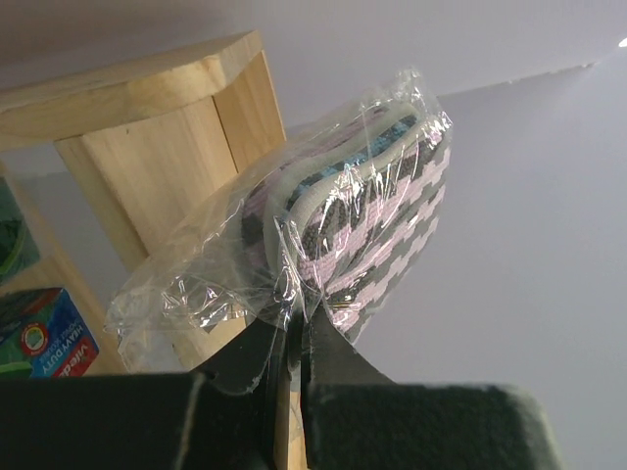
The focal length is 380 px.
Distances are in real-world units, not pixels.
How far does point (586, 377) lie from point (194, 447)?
60.3cm

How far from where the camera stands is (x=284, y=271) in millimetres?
113

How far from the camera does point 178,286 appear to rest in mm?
115

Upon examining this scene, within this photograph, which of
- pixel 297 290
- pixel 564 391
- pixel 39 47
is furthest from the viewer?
pixel 564 391

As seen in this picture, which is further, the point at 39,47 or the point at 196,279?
the point at 39,47

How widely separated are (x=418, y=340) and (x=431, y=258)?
113 millimetres

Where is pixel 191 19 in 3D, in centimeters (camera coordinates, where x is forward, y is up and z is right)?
(29.6, 17.2, -10.0)

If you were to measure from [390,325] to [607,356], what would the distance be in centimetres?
27.8

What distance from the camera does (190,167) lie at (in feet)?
0.804

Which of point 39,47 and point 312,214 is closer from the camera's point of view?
point 312,214

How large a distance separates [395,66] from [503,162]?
0.647 feet

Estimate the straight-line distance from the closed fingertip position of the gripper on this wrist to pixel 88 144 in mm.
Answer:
103

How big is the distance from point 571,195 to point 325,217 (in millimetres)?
508

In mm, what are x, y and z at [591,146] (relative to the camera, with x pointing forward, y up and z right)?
(508, 124, 365)

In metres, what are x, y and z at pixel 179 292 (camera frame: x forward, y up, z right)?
(0.114, -0.016, -0.042)

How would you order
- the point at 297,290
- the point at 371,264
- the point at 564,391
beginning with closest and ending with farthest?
1. the point at 297,290
2. the point at 371,264
3. the point at 564,391

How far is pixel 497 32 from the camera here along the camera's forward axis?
1.513ft

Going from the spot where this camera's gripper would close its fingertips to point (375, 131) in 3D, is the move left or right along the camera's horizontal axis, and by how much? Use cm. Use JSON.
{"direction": "right", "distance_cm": 3.2}

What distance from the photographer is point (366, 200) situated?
0.142 m

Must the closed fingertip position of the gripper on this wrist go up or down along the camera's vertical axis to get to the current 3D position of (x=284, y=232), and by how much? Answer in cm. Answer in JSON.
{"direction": "up", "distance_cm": 2.6}

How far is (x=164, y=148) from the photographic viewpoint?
0.212 m

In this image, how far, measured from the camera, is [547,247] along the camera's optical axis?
19.77 inches

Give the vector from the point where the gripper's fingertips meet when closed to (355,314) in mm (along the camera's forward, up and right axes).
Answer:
(9, -7, 23)

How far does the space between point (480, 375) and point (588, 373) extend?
135 mm

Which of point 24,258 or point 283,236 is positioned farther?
point 24,258

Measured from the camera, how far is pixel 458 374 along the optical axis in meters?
0.512

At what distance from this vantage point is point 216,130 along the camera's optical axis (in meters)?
0.311
